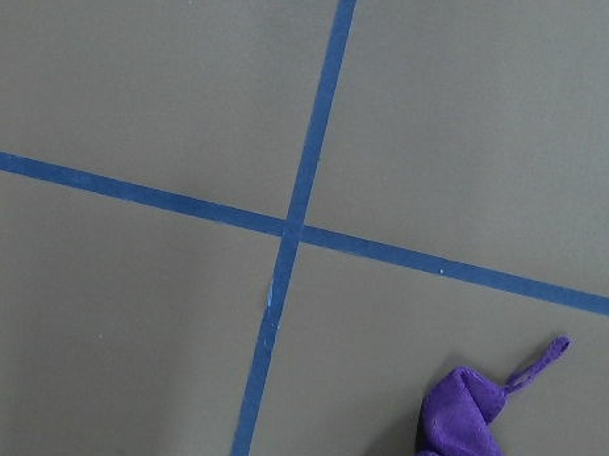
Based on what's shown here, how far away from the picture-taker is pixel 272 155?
1.127ft

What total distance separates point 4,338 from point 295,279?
0.160 m

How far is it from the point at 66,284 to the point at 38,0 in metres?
0.160

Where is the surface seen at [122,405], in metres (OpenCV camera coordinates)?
(-0.098, 0.096, 0.321)

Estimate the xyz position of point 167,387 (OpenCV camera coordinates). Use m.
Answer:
(-0.074, 0.087, 0.325)

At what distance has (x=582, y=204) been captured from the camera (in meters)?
0.361

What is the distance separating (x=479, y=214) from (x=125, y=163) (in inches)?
7.95

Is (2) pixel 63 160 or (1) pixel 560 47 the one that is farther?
(1) pixel 560 47

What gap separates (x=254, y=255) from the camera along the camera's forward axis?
13.27 inches

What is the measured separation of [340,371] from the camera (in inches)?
13.25

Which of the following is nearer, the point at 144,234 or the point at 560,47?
the point at 144,234

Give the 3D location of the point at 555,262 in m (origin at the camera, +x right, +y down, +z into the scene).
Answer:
(0.144, 0.020, 0.356)

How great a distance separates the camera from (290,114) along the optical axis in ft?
1.138

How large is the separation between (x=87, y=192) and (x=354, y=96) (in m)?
0.159

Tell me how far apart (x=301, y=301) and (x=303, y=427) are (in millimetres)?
69

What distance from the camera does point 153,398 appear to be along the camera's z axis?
32.4 centimetres

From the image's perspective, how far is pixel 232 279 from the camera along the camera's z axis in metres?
0.335

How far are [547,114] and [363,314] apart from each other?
0.159m

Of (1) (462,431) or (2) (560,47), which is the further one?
(2) (560,47)

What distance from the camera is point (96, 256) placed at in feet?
1.074

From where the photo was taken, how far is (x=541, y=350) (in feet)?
1.150
